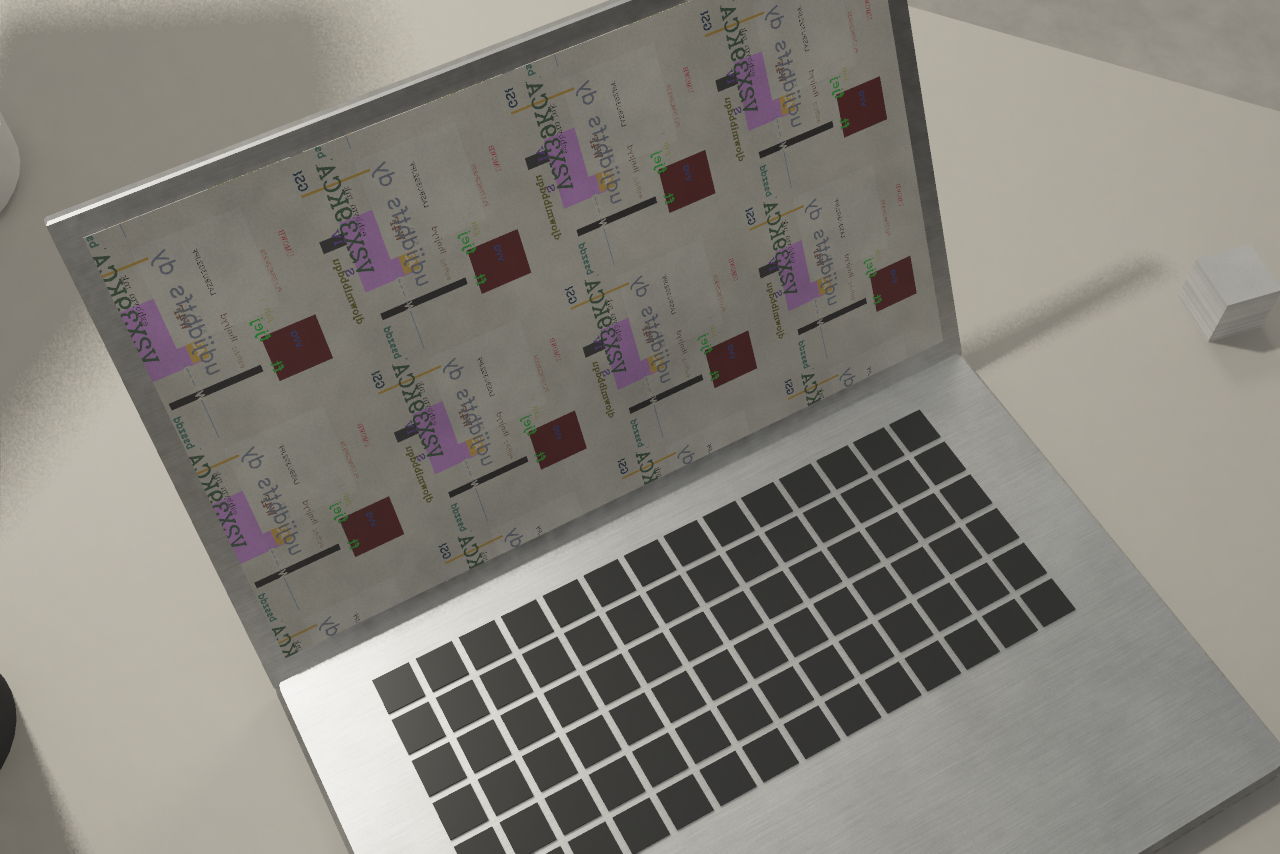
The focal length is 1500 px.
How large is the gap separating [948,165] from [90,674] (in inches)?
18.44

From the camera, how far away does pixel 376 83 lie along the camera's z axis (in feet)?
2.584

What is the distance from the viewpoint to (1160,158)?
0.757 metres

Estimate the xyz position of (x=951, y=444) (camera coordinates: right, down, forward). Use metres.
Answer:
(0.136, 0.008, 0.653)

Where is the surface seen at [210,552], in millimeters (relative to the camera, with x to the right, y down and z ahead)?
(-161, 47, 560)

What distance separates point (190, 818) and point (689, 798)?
0.193 meters

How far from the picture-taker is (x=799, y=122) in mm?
597

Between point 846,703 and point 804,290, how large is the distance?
17.1 cm

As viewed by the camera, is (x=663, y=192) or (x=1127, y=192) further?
(x=1127, y=192)

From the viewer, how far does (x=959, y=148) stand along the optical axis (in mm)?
762

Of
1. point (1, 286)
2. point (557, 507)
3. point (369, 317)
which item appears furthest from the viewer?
point (1, 286)

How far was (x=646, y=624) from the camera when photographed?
1.989 feet

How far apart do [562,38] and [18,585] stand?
32.5cm

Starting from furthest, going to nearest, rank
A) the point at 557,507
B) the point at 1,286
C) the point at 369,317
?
the point at 1,286, the point at 557,507, the point at 369,317

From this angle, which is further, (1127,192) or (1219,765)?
(1127,192)

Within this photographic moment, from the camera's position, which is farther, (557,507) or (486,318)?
(557,507)

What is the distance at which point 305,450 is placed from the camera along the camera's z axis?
1.838ft

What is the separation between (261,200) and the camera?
1.697ft

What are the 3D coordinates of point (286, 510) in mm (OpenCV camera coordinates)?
(-134, 32, 566)

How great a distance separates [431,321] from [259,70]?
0.989 feet

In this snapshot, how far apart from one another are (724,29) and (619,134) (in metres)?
0.057

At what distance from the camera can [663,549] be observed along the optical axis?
0.625 m

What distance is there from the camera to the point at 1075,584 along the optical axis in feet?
2.022
